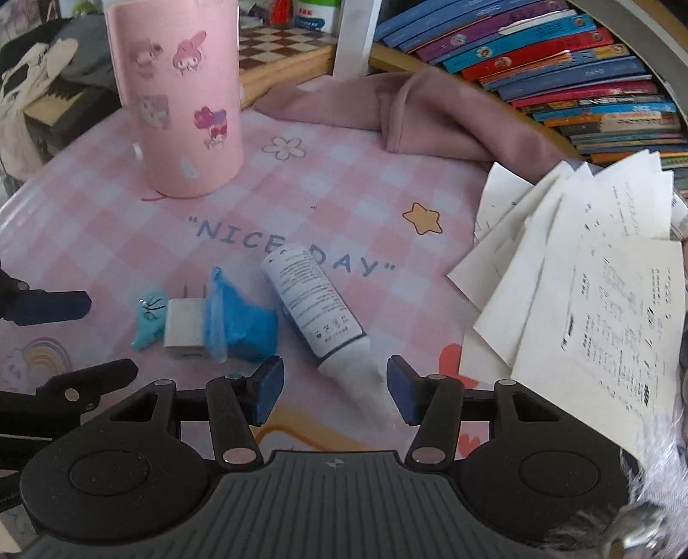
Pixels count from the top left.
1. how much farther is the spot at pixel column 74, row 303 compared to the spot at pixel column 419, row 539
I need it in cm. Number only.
10.2
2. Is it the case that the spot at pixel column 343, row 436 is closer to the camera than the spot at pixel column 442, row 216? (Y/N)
Y
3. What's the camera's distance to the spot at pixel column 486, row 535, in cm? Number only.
3.5
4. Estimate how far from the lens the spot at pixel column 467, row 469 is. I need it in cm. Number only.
5.1
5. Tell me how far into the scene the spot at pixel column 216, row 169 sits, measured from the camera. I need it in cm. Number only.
22.4
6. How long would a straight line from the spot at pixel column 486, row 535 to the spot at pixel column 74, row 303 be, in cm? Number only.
20.2
